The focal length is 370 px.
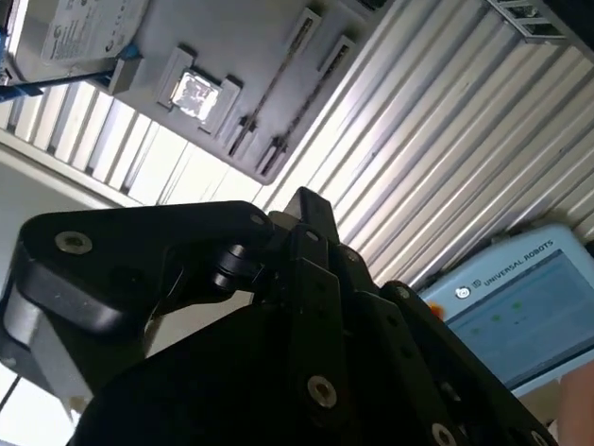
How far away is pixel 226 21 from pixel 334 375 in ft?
1.062

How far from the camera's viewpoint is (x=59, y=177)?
392 mm

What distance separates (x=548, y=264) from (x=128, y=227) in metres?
0.445

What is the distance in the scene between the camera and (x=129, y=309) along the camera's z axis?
0.217ft

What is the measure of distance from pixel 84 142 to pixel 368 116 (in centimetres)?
28.5

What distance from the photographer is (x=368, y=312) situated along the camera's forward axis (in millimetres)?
93

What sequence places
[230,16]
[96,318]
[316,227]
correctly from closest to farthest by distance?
[96,318], [316,227], [230,16]

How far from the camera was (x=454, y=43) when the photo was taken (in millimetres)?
328

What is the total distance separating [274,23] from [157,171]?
18.6 cm

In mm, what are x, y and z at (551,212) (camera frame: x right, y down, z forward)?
(279, -12, 406)

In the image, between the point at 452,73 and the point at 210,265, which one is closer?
the point at 210,265

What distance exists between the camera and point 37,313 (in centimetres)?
6.7

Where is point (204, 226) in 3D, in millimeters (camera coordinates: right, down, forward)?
(-24, 1, 98)

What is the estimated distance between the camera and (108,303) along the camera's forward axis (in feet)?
0.213

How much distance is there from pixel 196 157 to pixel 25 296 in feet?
1.072

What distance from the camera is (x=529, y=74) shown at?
34.0cm

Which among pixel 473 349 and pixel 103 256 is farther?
pixel 473 349

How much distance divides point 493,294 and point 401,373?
405 mm

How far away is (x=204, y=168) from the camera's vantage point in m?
0.385

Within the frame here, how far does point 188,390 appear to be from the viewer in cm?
6.1

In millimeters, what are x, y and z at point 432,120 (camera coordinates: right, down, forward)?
(131, -99, 360)

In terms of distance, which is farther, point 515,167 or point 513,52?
point 515,167

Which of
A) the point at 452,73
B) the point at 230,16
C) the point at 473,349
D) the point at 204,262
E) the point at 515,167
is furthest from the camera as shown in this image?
the point at 473,349
